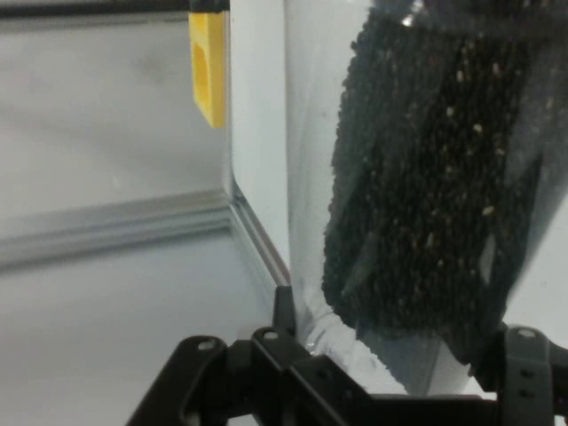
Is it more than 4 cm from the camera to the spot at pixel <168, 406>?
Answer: Yes.
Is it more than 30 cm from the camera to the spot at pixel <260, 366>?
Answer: No.
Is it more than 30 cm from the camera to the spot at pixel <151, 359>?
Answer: Yes.
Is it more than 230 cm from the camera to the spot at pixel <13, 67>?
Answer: No.
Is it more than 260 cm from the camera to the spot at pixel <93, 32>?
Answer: No.
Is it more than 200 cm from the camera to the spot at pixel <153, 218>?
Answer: No.
